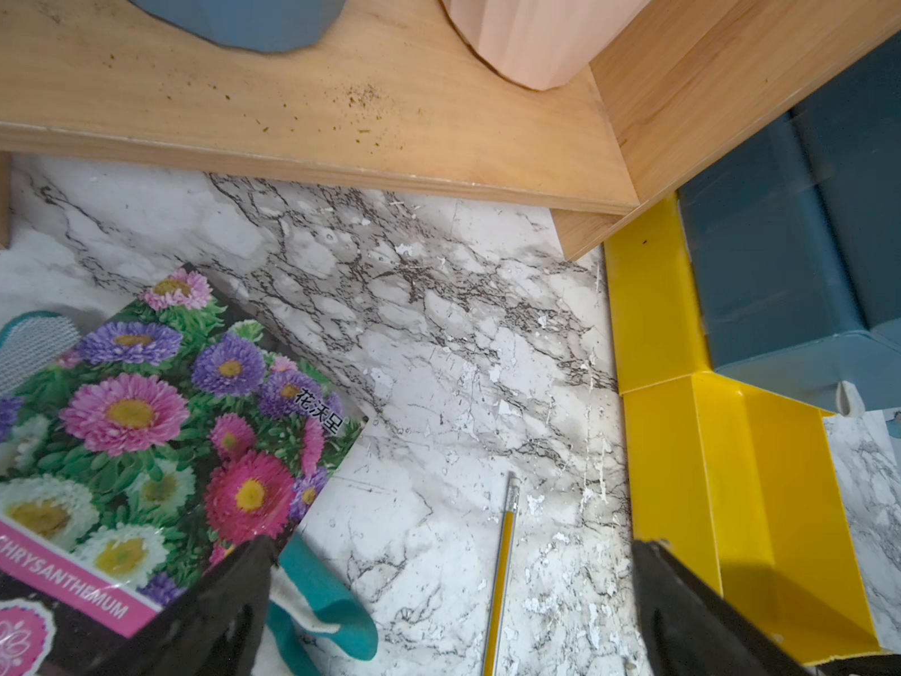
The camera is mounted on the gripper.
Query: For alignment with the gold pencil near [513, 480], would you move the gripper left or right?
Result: Right.
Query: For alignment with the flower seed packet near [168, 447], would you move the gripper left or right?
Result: Left.
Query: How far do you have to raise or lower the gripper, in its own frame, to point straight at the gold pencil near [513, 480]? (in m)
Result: 0.094 m down.
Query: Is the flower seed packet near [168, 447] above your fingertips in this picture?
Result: Yes.
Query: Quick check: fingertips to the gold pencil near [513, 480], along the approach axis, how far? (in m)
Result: Around 0.118 m.
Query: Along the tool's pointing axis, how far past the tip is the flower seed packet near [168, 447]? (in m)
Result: Around 0.056 m.
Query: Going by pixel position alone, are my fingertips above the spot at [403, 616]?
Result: Yes.
